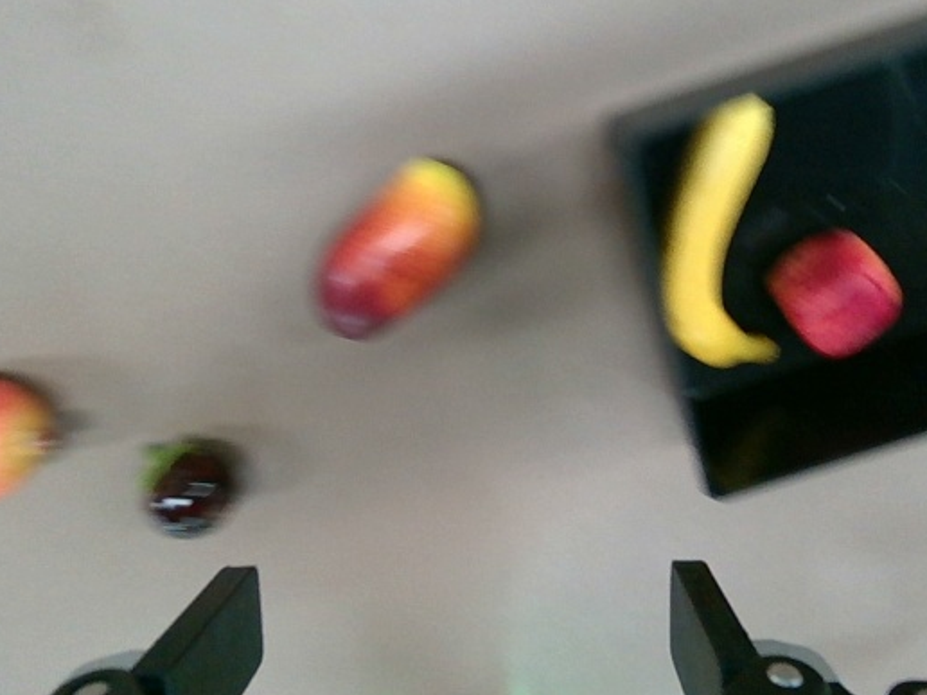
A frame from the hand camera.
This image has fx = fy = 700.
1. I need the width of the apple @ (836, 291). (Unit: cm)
7.0 cm, roughly.
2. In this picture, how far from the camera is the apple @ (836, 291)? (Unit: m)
0.447 m.
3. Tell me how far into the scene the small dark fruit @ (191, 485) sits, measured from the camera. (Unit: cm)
About 45.2 cm from the camera.
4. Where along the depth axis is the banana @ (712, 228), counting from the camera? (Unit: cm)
Depth: 42.9 cm.
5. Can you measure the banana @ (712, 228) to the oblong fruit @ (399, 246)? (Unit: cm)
That's roughly 19.0 cm.
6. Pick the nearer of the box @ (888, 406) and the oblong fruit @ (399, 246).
The oblong fruit is closer.
